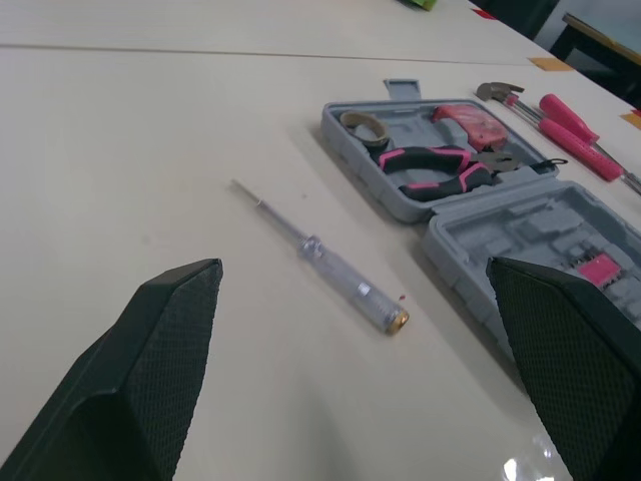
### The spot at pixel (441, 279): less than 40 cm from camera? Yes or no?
yes

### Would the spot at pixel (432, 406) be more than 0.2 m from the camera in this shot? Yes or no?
no

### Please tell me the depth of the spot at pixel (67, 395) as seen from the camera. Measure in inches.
2.2

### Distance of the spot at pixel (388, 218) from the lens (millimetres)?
242

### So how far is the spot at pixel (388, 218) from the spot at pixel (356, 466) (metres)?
0.143

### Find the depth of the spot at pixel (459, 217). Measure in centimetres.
24.0

